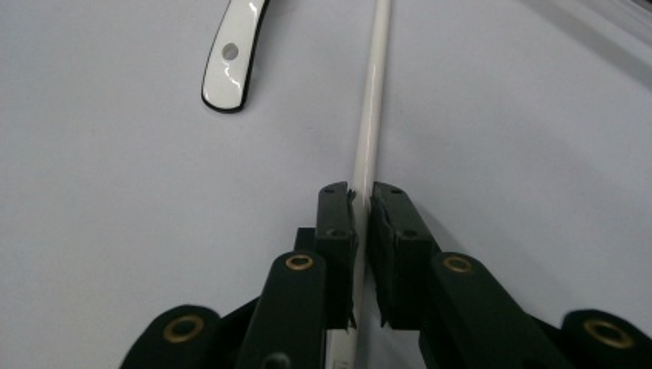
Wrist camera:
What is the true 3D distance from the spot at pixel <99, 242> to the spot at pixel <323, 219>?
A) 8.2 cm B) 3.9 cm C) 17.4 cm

A)

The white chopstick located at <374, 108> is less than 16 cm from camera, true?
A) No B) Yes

B)

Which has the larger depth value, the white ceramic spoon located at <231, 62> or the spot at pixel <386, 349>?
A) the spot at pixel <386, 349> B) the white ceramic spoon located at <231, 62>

B)

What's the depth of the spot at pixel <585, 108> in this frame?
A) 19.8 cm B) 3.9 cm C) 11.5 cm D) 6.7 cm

C)

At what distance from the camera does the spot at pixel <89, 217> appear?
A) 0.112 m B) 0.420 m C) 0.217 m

A)

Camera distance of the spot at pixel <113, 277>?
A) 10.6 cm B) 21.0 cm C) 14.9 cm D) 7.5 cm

A)

